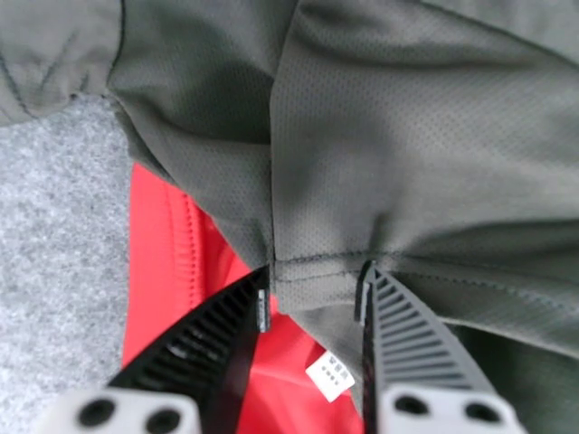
How wide is the small white label at x=331, y=374, for grasping purposes in cm?
1.3
Quick one: depth of the small white label at x=331, y=374 in cm?
14.7
